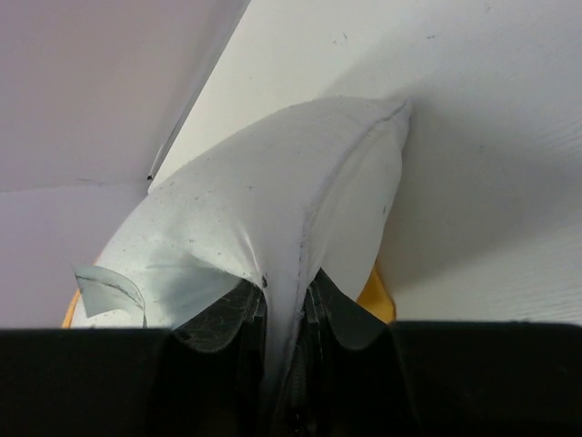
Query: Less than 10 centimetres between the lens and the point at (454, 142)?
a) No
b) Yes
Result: a) No
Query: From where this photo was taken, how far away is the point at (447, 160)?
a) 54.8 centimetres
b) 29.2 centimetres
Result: b) 29.2 centimetres
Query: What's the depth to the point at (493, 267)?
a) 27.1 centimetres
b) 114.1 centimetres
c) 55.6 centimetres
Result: a) 27.1 centimetres
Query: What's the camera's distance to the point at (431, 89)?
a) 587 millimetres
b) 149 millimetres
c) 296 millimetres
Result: c) 296 millimetres
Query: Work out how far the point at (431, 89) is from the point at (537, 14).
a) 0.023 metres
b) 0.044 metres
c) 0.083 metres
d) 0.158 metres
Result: c) 0.083 metres
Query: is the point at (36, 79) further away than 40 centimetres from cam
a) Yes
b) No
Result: a) Yes
